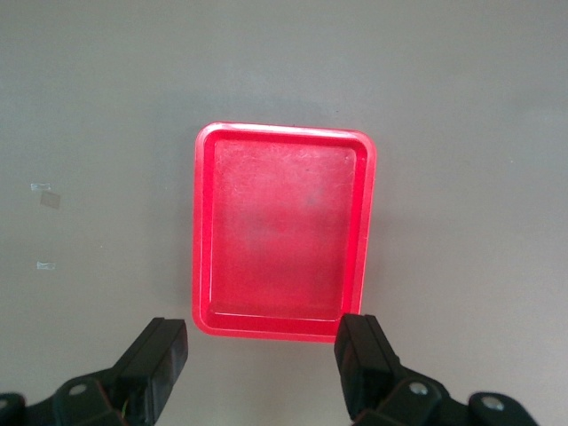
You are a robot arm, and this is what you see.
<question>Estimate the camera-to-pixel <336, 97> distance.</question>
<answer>approx. 51.2 centimeters</answer>
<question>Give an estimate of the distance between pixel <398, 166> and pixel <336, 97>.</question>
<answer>approx. 14.2 centimeters</answer>
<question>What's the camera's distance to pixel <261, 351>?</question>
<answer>approx. 58.2 centimeters</answer>
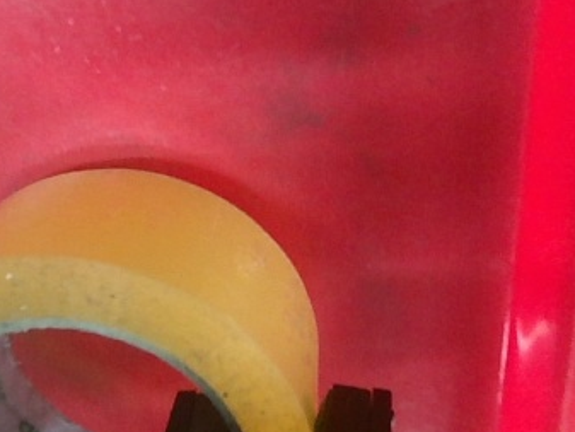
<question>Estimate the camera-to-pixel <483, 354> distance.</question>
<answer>approx. 21.3 centimeters</answer>
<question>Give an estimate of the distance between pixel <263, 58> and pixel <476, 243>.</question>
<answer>approx. 8.3 centimeters</answer>
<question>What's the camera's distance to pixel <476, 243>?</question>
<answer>approx. 19.6 centimeters</answer>
